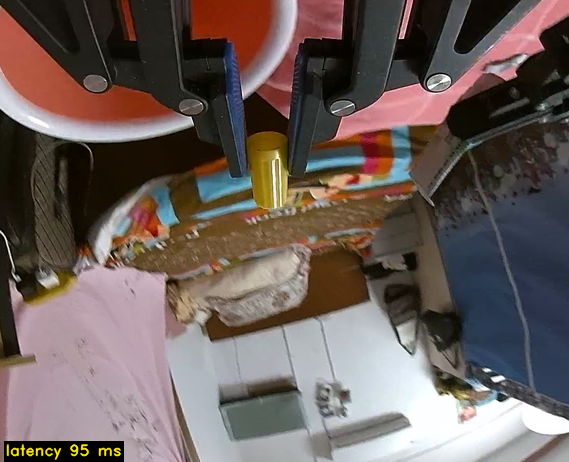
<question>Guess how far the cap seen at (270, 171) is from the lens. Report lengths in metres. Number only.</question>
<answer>0.12</answer>
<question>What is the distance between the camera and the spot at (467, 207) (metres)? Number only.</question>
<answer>1.47</answer>
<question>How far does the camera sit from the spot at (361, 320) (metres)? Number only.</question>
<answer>2.66</answer>
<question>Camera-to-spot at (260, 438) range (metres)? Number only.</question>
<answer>2.46</answer>
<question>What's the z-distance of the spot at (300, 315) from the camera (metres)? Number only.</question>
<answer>2.59</answer>
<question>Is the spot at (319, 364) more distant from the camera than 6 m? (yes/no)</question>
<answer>no</answer>
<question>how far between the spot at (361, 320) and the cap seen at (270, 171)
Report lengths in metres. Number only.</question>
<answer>2.75</answer>
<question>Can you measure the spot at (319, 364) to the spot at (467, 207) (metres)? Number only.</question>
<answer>1.85</answer>
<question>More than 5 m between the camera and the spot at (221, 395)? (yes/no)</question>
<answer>no</answer>
